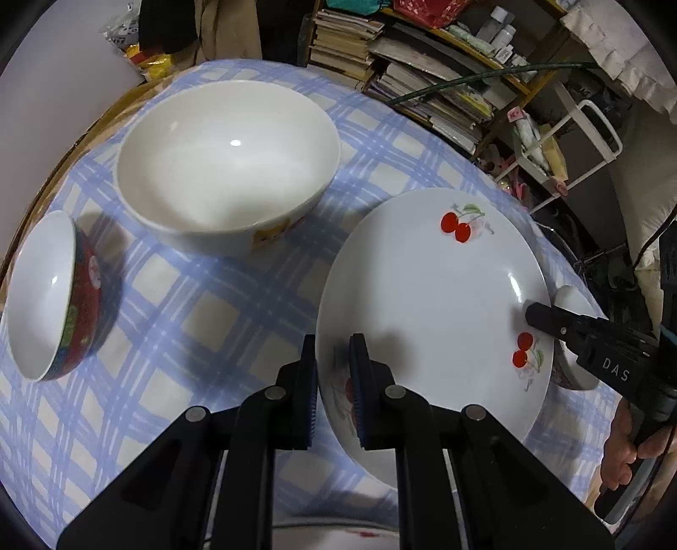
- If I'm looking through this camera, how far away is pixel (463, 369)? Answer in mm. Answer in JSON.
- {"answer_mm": 146}
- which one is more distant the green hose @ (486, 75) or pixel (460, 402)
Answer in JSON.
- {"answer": "green hose @ (486, 75)"}
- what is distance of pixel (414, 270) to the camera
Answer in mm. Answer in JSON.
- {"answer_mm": 152}
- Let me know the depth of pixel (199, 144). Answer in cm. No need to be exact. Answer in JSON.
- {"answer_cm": 15}
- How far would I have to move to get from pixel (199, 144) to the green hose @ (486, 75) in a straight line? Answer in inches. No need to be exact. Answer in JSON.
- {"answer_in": 29}
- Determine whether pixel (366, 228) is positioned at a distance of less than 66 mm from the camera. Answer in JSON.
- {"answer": false}
